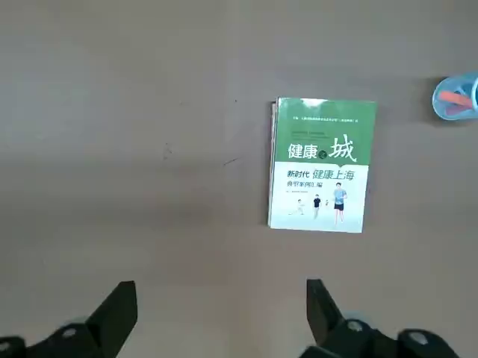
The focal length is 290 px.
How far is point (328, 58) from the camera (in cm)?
53.3
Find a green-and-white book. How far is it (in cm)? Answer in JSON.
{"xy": [320, 165], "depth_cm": 52.4}
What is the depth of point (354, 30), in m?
0.526
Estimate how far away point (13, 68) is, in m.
0.535
